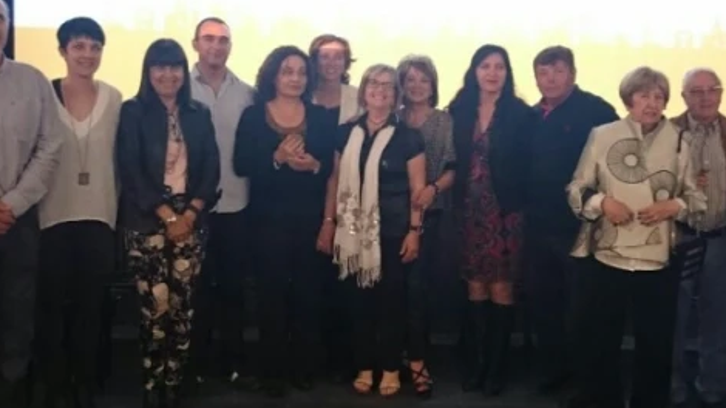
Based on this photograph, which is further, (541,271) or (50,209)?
(541,271)

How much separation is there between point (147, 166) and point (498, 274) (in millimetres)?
1555

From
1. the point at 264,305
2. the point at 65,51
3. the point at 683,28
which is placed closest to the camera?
the point at 65,51

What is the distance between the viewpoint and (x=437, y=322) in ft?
16.1

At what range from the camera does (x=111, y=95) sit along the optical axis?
349 centimetres

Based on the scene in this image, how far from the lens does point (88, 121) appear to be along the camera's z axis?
3.40 m

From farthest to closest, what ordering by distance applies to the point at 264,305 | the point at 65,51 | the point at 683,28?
the point at 683,28 > the point at 264,305 > the point at 65,51

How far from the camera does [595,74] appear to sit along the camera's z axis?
482 centimetres

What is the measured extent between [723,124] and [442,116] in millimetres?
1194

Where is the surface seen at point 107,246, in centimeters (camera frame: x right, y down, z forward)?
(-97, 16, 345)

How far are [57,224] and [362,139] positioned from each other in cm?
125

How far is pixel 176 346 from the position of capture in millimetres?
3630

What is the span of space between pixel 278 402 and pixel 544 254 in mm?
1346

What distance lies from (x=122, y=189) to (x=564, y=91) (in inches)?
73.2

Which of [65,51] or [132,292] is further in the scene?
[132,292]

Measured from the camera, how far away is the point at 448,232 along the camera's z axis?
4.80 meters

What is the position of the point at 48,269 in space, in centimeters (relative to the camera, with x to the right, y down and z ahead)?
(-116, 24, 338)

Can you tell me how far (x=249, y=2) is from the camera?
477 centimetres

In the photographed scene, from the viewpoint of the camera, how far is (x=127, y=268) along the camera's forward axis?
382 cm

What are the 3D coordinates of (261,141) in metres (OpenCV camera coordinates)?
(-0.42, -0.26, 3.77)

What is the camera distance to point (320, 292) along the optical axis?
163 inches

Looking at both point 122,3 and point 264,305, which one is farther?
point 122,3

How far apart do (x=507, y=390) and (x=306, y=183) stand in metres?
1.33
